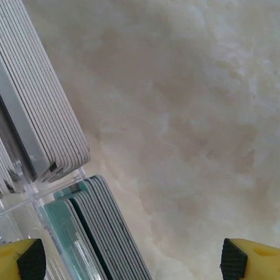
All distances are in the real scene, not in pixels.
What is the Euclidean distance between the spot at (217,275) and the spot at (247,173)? 0.083 meters
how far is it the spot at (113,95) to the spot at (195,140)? 0.073 meters
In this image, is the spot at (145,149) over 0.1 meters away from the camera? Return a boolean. true
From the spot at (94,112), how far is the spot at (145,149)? 0.048 meters
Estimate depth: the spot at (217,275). 0.205 meters
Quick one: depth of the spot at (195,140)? 0.214 meters
